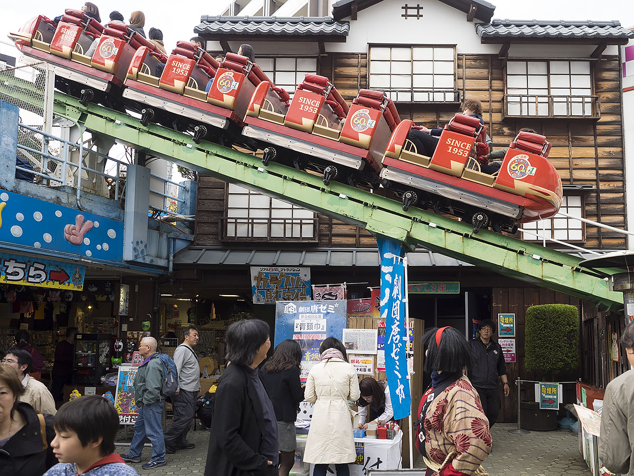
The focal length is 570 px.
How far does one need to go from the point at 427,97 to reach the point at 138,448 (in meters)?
9.85

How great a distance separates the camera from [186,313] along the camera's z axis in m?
16.7

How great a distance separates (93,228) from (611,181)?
1142 cm

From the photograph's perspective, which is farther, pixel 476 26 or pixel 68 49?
pixel 476 26

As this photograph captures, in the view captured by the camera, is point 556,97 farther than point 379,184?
Yes

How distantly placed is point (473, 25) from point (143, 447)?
11.9m

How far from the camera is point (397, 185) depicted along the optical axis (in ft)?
30.3

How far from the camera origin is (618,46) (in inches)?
535

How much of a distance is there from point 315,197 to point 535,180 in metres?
3.41

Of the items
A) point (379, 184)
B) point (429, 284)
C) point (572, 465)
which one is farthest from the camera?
point (429, 284)

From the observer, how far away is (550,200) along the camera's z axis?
8227mm

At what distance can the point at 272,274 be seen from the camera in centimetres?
1245

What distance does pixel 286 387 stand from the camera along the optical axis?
21.9 feet

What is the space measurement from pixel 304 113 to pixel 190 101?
2094mm

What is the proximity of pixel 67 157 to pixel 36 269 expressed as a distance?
2259mm

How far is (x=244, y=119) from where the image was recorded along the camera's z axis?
376 inches

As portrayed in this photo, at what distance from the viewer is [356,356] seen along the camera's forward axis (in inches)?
332

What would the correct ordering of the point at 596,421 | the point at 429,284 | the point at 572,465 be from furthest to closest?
the point at 429,284 → the point at 572,465 → the point at 596,421

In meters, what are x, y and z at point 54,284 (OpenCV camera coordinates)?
(-4.43, 0.78, 9.55)

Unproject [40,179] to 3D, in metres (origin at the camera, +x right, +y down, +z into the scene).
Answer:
(-4.79, -1.01, 9.79)

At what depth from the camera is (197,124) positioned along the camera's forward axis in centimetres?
1043

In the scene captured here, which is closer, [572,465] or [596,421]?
[596,421]

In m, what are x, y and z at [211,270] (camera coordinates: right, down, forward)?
(-2.49, 0.76, 13.30)
